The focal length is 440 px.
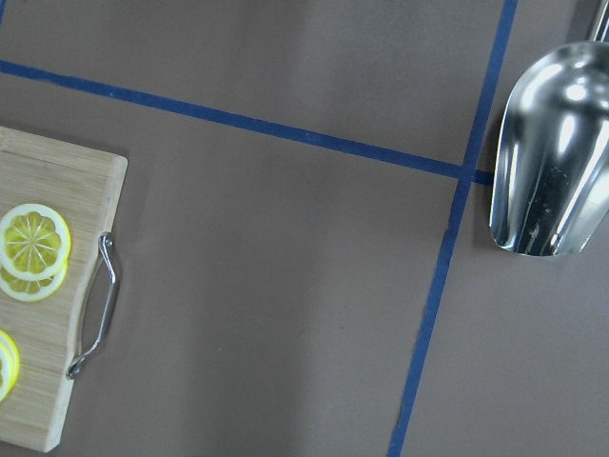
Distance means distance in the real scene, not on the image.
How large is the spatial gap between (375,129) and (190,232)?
16.7 centimetres

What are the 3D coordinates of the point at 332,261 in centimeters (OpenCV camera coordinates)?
(2.1, 2.7, 34.3)

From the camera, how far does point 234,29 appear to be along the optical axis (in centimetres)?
34.9

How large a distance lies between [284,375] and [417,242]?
14.7cm

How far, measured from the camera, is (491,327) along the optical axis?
335mm

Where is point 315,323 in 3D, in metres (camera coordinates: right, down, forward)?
(0.008, 0.075, 0.344)

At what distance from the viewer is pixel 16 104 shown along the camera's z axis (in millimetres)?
361

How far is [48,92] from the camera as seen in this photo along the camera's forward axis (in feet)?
1.177

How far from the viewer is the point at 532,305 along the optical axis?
0.333m

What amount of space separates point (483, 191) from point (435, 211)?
39 mm

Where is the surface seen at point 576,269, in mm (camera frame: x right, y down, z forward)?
(204, 32, 331)

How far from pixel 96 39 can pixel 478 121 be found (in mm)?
310

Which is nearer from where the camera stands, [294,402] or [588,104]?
[588,104]

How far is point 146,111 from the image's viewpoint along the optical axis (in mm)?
353

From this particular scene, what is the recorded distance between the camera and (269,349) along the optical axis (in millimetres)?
347

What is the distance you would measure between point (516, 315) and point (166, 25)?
35.6 cm

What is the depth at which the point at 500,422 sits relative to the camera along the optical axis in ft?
1.097

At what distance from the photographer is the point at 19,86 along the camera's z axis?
0.361m

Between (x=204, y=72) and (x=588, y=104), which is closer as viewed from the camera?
(x=588, y=104)

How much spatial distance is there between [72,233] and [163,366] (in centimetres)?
12.5
